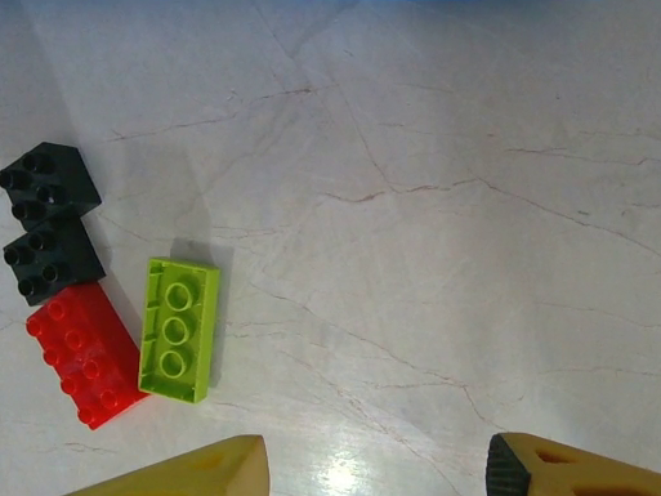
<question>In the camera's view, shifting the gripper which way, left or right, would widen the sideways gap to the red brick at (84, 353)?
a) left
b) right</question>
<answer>b</answer>
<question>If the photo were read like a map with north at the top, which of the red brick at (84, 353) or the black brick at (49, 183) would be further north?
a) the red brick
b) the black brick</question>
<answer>b</answer>
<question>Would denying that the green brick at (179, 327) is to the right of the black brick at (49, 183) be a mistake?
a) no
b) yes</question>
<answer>b</answer>
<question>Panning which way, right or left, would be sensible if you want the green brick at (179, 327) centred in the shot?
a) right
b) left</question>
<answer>b</answer>
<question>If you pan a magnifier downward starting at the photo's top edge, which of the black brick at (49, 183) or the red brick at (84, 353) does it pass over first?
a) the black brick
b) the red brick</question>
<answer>a</answer>
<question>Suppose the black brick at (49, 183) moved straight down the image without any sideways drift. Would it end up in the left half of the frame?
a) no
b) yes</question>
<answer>b</answer>
